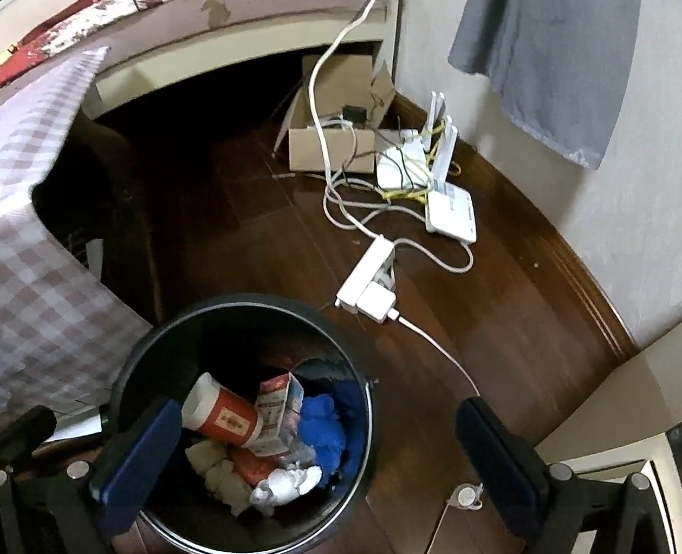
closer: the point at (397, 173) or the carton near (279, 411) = The carton near (279, 411).
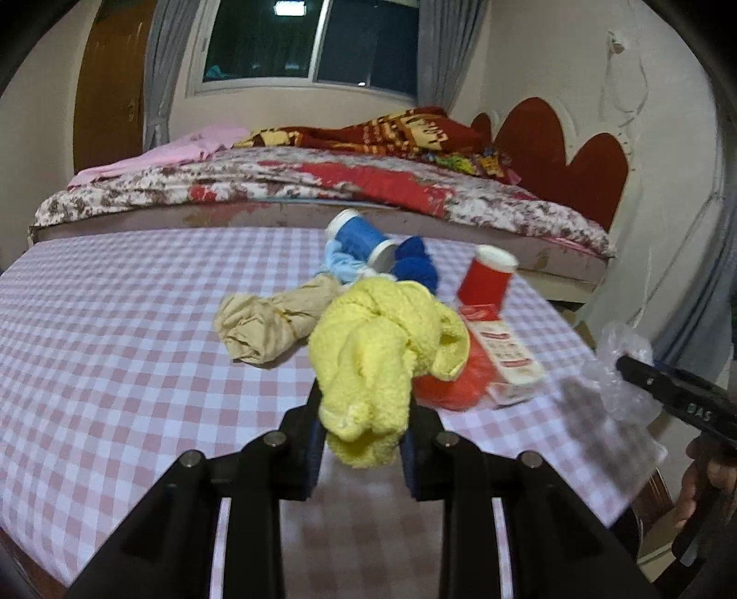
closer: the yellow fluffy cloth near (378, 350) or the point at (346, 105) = The yellow fluffy cloth near (378, 350).
